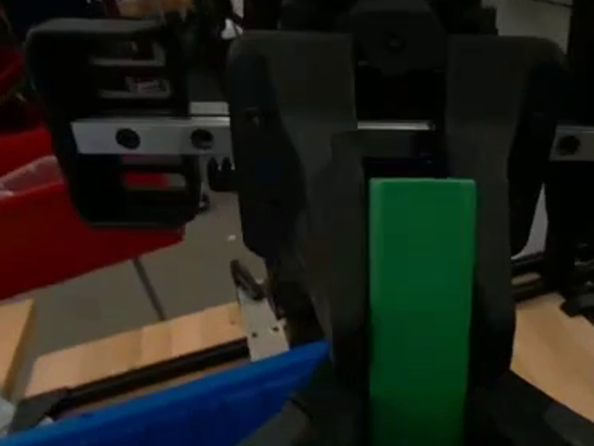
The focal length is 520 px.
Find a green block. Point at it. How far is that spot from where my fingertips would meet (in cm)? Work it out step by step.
Where the fingertips would meet: pixel (409, 360), depth ≈ 11.0 cm
Green block: pixel (419, 208), depth ≈ 8.0 cm
Ahead = object depth - fingertip depth = 8.0 - 11.0 = -3.0 cm
Right of the fingertips ≈ -0.1 cm
Down from the fingertips ≈ -2.8 cm
Distance = √(ahead² + right² + down²) = √((-3.0)² + (-0.1)² + (-2.8)²) = 4.1 cm
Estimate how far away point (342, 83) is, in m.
0.125
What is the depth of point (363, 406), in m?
0.077
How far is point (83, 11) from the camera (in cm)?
307.4
